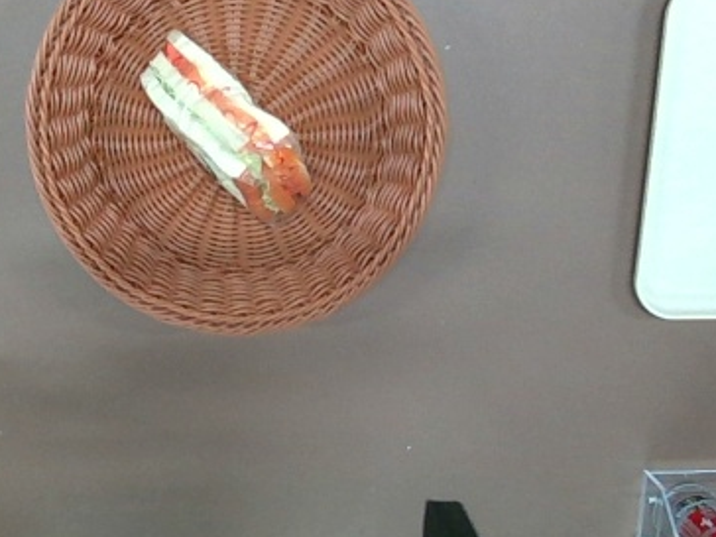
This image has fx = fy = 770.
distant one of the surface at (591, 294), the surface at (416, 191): The surface at (591, 294)
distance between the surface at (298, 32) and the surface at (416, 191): 5.7 in
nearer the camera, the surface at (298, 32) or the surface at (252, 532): The surface at (298, 32)
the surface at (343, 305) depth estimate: 22.0 in
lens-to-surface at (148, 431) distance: 24.9 in
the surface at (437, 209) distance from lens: 24.0 in
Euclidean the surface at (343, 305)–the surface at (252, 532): 9.6 in
